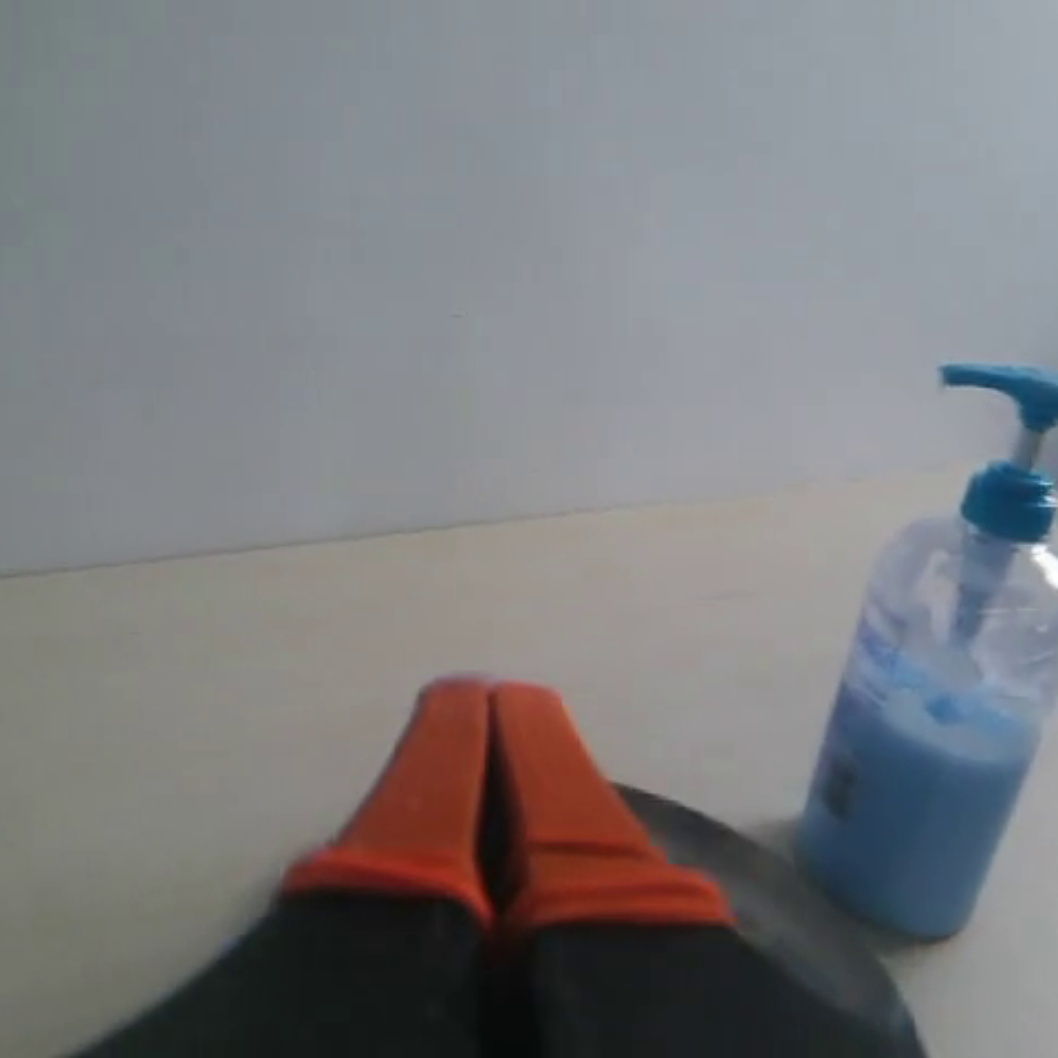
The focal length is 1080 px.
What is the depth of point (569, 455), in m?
0.811
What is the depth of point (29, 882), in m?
0.445
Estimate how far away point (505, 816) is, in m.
0.095
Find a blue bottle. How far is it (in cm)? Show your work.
Position in the image: (973, 618)
Edges: (872, 920), (1055, 374)
Size in pixels = sqrt((1055 - 872)**2 + (920 - 374)**2) = 576 px
True size ~ 25.3 cm
Distance = focal length * true size / size in pixels = 1080 * 25.3 / 576 = 47.4 cm
